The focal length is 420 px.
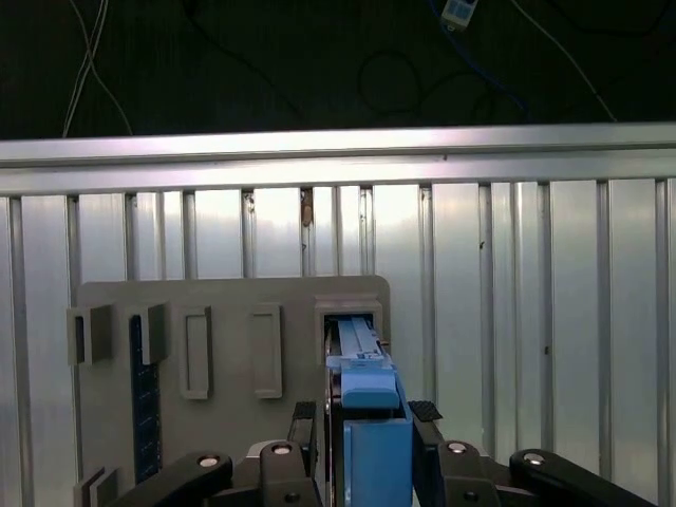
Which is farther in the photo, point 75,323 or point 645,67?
point 645,67

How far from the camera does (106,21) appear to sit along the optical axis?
1123 mm

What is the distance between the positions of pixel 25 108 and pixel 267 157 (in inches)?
47.71

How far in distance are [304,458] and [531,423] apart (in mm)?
231

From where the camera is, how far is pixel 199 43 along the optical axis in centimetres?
112.1

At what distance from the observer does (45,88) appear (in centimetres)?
112.9

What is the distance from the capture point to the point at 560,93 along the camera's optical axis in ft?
3.657

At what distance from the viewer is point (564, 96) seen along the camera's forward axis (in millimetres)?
1115

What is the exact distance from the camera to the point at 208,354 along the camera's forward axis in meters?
0.270

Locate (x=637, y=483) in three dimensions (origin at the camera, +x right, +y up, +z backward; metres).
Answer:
(0.206, -0.154, -0.283)

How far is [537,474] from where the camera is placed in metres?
0.104

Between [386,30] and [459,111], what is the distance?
29.3 centimetres

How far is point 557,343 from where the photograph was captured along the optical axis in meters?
0.283

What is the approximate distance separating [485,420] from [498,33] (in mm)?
1139

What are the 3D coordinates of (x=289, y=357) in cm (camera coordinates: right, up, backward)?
(-3.0, -6.5, -27.4)

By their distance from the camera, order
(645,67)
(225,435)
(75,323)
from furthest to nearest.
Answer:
1. (645,67)
2. (225,435)
3. (75,323)

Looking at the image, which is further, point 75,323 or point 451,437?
point 451,437

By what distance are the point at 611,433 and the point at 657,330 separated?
0.077 meters

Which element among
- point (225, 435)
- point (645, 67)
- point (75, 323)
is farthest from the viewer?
point (645, 67)

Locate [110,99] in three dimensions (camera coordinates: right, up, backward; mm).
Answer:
(-612, 430, -1128)

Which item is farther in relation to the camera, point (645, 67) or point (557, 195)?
point (645, 67)

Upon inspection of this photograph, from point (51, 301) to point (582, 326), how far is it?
0.364m

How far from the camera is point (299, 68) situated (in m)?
1.119
